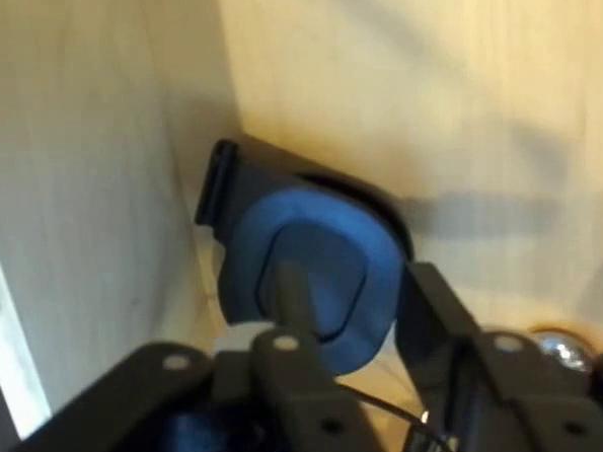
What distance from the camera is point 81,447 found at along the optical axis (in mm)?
96

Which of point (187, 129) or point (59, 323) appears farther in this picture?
point (187, 129)

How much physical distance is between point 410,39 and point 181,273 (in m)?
0.101

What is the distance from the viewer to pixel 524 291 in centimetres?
21.9

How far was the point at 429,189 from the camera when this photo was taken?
8.41 inches

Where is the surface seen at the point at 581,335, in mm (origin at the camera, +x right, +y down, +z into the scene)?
(78, 31, 219)

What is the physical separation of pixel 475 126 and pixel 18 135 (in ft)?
0.381

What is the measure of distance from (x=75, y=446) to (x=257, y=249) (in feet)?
0.393

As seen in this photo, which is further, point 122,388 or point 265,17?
point 265,17

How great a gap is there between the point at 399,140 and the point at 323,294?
48mm

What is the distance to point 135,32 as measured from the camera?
0.211 meters

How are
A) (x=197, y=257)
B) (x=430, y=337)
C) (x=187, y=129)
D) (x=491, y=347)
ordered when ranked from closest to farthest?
1. (x=491, y=347)
2. (x=430, y=337)
3. (x=187, y=129)
4. (x=197, y=257)

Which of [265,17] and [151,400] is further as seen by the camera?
[265,17]

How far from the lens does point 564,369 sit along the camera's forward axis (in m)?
0.127

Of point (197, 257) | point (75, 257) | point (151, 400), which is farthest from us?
point (197, 257)

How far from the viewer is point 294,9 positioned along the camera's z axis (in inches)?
7.92

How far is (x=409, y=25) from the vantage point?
19.5 centimetres

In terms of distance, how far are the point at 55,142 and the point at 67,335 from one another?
0.156 ft

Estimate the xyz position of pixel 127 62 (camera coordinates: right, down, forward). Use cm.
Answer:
(-4.9, -4.6, 20.6)

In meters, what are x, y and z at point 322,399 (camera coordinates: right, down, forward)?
(0.003, 0.024, 0.104)

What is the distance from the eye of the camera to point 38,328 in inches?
6.59

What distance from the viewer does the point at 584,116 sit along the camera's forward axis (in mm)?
194

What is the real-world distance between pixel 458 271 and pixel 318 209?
4.8 cm
